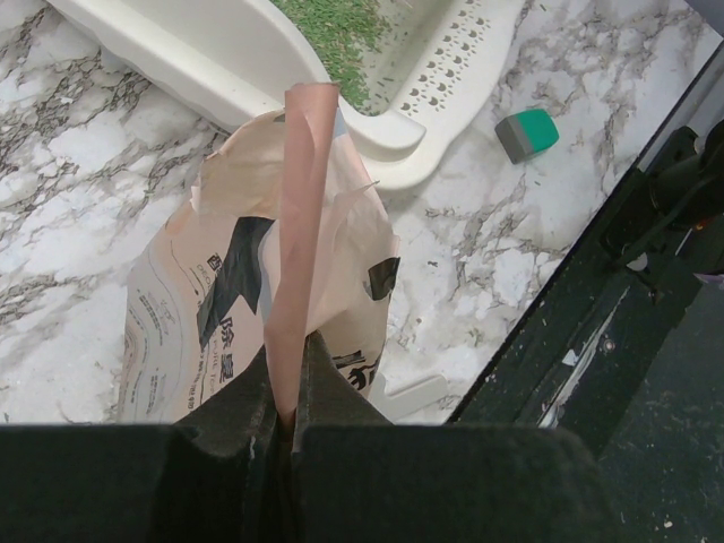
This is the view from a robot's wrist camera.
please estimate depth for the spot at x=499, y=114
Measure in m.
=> Approximately 0.51 m.
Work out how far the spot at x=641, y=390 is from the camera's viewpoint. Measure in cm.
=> Maybe 47 cm.
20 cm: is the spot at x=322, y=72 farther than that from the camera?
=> Yes.
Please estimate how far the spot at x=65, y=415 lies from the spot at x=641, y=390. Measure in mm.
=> That's roughly 490 mm.
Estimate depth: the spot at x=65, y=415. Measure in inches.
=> Roughly 12 in.
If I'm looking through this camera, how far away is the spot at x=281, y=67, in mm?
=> Roughly 309 mm.
